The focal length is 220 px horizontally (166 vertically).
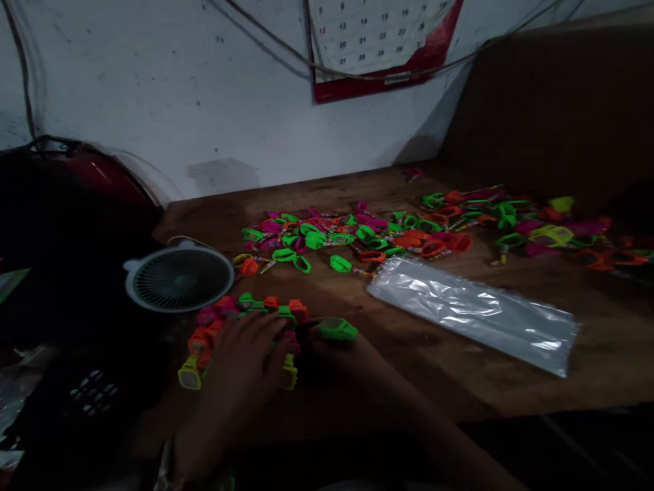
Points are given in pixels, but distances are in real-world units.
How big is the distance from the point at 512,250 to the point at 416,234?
0.618 feet

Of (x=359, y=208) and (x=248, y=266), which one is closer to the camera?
(x=248, y=266)

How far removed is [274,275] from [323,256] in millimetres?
136

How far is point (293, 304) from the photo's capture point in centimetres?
32.3

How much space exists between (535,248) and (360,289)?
15.08 inches

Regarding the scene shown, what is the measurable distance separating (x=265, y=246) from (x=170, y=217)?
45.7 cm

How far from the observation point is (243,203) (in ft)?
2.518

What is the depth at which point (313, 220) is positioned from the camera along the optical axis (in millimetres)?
587

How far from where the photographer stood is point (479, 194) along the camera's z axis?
0.687 meters

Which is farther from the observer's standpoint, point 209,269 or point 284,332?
point 209,269

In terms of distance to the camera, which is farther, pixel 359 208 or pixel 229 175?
pixel 229 175

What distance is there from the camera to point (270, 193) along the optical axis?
811 mm

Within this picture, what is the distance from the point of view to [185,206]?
769mm

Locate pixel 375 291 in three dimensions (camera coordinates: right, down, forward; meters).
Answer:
(0.093, 0.122, 0.457)

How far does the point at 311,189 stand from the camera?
81.1cm

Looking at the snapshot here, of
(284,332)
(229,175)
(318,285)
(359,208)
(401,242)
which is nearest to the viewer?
(284,332)

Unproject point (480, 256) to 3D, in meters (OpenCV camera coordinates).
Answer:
(0.329, 0.033, 0.540)

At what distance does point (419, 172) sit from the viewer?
2.825 feet

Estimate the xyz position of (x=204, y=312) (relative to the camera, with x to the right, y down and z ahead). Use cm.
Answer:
(-19.9, 14.4, 32.0)

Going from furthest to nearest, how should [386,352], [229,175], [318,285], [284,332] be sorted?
[229,175]
[318,285]
[386,352]
[284,332]

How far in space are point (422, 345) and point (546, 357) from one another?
0.154 metres

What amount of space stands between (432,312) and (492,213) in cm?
40.2

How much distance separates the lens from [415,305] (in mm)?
433
